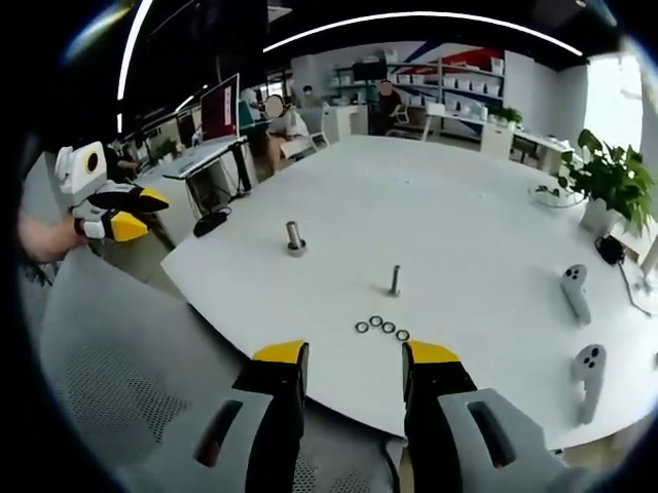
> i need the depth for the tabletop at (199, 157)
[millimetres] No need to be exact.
The tabletop at (199, 157) lies at roughly 568 mm from the camera.
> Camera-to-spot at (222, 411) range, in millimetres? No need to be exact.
Measured from the camera, the spot at (222, 411) is 45 mm away.
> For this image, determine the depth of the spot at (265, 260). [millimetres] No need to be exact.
In camera coordinates, the spot at (265, 260) has a depth of 401 mm.
